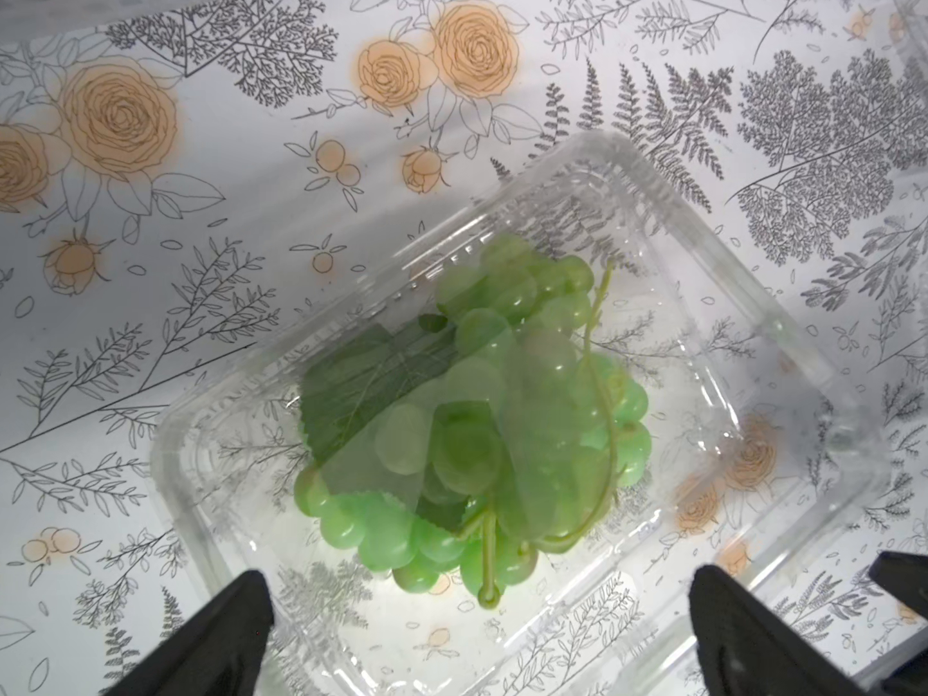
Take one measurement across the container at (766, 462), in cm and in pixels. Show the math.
Physical span ≈ 29.0 cm
Edge pixels: (278, 636), (773, 300)
Span in pixels = √((773 − 278)² + (636 − 300)²) = 598 px
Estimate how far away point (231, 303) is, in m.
0.18
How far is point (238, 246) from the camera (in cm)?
17.7
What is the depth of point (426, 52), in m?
0.19
